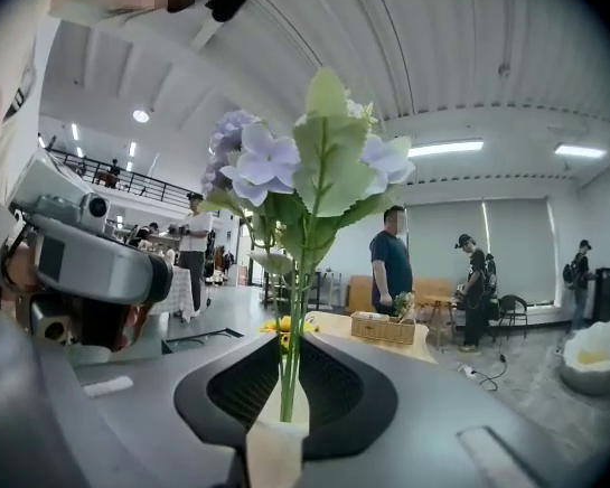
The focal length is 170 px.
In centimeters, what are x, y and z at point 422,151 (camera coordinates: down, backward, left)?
(-116.8, -179.1, -149.6)

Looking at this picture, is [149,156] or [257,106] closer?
[257,106]

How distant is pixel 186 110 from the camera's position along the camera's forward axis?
4.359 meters

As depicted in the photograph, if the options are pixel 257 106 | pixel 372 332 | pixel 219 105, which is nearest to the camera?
pixel 372 332

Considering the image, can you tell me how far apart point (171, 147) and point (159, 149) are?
529mm

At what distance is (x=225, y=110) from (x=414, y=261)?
691.1 cm

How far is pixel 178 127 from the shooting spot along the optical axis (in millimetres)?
5058

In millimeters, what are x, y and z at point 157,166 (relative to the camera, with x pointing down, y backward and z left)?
(-3233, -5104, 5891)

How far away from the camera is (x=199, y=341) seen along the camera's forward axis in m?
0.420

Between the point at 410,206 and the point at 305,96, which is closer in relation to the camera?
the point at 305,96

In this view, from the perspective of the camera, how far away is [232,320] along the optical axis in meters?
2.202

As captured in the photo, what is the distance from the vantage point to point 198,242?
6.488ft

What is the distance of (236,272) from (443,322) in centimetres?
606.7

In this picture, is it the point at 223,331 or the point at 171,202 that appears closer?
the point at 223,331

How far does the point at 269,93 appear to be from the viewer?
147.2cm

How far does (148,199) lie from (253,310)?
566.2 cm

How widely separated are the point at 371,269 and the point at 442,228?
68.99 inches

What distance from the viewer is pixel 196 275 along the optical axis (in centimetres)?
190.0

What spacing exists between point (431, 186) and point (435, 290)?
2.102 m

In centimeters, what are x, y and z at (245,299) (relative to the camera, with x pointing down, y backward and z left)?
(132.9, -378.0, 141.2)

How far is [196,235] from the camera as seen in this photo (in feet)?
6.387

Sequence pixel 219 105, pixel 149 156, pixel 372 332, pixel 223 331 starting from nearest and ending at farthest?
pixel 223 331 < pixel 372 332 < pixel 219 105 < pixel 149 156

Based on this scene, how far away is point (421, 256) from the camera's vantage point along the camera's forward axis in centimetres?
317.4
